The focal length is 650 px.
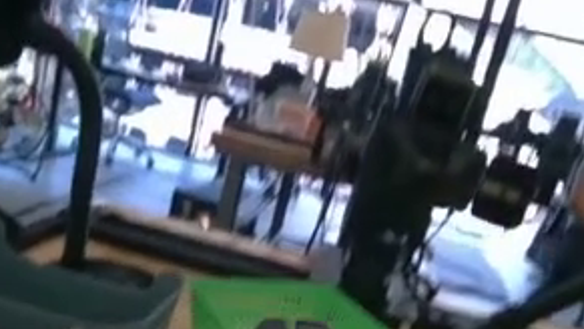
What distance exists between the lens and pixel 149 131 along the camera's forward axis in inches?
178.58

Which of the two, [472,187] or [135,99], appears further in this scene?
[135,99]

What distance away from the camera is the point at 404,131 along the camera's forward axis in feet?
1.93

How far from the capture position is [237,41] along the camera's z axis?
4455 millimetres

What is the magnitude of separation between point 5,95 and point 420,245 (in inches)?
149.94

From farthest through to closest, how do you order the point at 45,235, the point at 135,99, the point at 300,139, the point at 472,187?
the point at 135,99 → the point at 300,139 → the point at 45,235 → the point at 472,187

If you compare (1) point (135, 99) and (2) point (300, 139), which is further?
(1) point (135, 99)

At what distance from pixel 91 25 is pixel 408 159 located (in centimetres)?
434.7

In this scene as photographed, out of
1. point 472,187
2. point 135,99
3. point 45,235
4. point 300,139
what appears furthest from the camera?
point 135,99

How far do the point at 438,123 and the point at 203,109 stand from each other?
396.7 cm

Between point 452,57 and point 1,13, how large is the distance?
395mm

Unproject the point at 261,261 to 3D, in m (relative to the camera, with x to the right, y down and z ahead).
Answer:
(-0.038, 0.121, 0.800)

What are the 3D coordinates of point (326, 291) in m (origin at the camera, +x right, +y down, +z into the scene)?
(0.032, 0.123, 0.621)

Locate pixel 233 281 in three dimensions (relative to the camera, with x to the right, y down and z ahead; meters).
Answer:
(-0.054, 0.109, 0.593)

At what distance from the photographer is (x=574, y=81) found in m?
4.09

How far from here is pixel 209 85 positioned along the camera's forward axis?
4477mm

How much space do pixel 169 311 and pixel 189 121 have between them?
410.6 cm

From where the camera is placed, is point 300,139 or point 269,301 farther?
point 300,139

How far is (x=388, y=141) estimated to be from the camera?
0.58 meters

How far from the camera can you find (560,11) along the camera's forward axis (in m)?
4.09

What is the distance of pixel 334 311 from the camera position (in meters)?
0.60

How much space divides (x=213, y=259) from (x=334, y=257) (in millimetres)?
146

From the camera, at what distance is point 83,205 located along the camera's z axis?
0.58 meters
